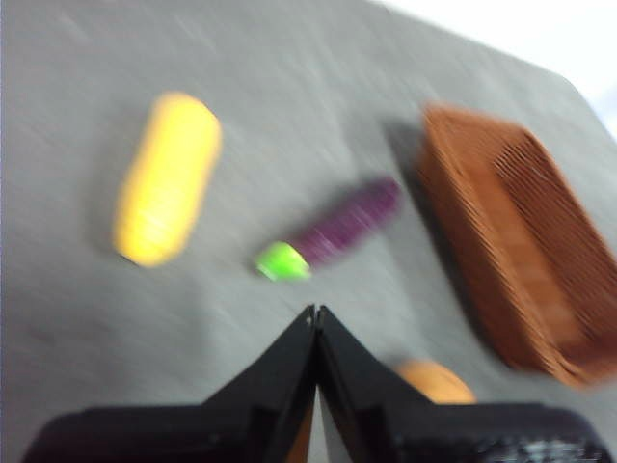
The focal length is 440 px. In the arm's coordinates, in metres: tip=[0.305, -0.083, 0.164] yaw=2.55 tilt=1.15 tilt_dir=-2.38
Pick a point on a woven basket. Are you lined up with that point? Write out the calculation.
Woven basket: at (538, 267)
Spot straight below the gripper: (195, 453)
Gap right in the picture ≈ 0.329 m
Gap up in the picture ≈ 0.220 m
Picture right, in the arm's axes = (cos(yaw), sin(yaw)) = (cos(2.55), sin(2.55)) = (-0.830, 0.558)
Picture up, in the arm's axes = (-sin(yaw), cos(yaw)) = (-0.558, -0.830)
Move = gap right * picture right + gap up * picture up = 0.329 * (-0.830, 0.558) + 0.220 * (-0.558, -0.830) = (-0.396, 0.001) m
Goal = tip + move = (0.305, -0.083) + (-0.396, 0.001) = (-0.091, -0.082) m
Length of the move = sqrt((-0.396)^2 + 0.001^2) = 0.396 m
Lined up (within 0.02 m)? 0.396 >= 0.02, so no
